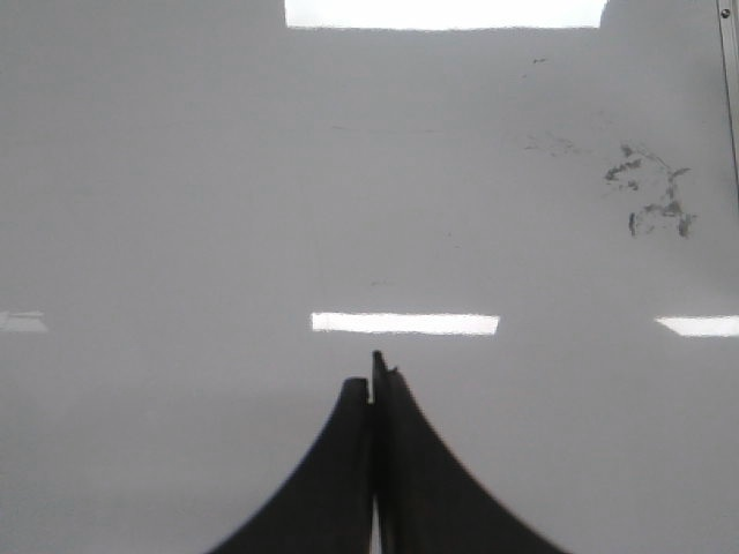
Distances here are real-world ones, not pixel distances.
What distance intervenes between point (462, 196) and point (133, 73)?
0.743 ft

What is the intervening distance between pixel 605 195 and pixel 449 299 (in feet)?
0.38

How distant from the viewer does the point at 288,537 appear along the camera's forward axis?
64 mm

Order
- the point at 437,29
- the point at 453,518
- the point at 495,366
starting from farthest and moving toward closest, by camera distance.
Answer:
the point at 437,29 → the point at 495,366 → the point at 453,518

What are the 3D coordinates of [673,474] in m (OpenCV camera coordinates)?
(0.169, 0.118, 0.321)

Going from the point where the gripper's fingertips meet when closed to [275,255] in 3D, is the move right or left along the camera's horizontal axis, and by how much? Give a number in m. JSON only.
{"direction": "left", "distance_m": 0.061}

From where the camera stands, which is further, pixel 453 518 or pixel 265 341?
pixel 265 341

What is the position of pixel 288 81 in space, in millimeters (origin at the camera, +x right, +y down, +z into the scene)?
(-55, -118, 365)

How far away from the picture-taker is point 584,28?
36.8 centimetres

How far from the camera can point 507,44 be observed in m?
0.37

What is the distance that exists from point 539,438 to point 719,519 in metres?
0.11

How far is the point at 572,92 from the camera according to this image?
361 millimetres

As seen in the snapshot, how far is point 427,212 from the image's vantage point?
0.35 meters

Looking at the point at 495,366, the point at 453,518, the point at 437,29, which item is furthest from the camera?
the point at 437,29

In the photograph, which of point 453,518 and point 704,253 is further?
point 704,253

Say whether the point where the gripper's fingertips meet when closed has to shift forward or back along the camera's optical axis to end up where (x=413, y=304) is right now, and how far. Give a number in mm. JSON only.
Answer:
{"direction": "forward", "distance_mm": 223}

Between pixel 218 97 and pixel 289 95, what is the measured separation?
4.5 cm

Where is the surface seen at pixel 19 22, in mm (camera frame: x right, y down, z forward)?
(-234, -160, 375)

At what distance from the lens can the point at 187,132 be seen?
14.23 inches

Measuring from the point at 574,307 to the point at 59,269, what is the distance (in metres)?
0.31

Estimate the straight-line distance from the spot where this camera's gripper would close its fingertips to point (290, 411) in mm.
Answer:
227

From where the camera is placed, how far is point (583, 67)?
1.194 feet

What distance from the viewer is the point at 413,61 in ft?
1.20

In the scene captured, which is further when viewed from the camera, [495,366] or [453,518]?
[495,366]

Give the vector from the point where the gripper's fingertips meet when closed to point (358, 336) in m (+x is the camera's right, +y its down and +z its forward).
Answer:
(-0.010, 0.011, 0.221)

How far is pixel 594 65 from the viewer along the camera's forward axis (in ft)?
1.19

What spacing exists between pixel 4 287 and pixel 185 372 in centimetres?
12.7
